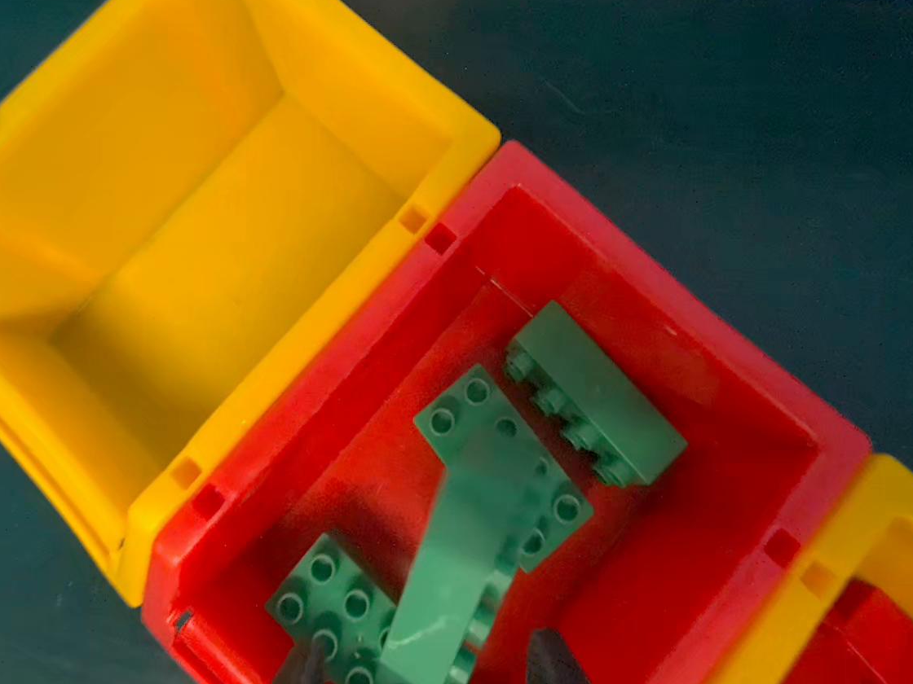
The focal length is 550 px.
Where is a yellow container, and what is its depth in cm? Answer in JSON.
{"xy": [187, 196], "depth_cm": 23.0}
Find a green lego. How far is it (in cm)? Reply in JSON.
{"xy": [584, 393], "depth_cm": 18.6}
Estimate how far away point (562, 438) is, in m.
0.210
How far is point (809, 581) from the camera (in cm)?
13.2
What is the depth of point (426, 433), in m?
0.197
